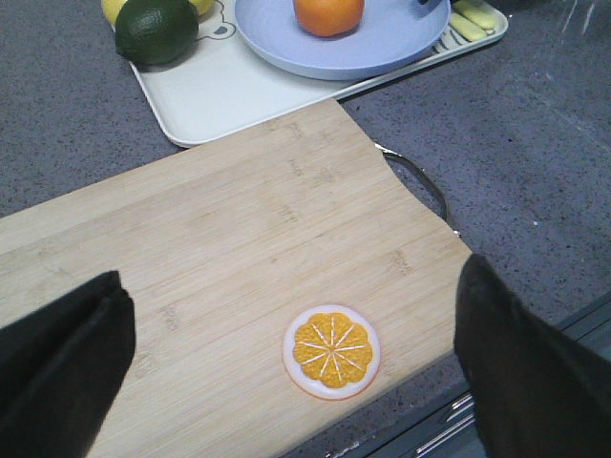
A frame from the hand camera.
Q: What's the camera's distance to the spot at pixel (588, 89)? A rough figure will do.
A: I'd say 18 in.
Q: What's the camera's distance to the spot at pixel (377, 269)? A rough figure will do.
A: I'd say 12 in.
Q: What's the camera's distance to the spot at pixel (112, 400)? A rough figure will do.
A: I'd say 4 in.
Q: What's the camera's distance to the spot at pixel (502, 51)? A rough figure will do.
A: I'd say 19 in.
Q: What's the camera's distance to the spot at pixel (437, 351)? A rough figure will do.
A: I'd say 11 in.
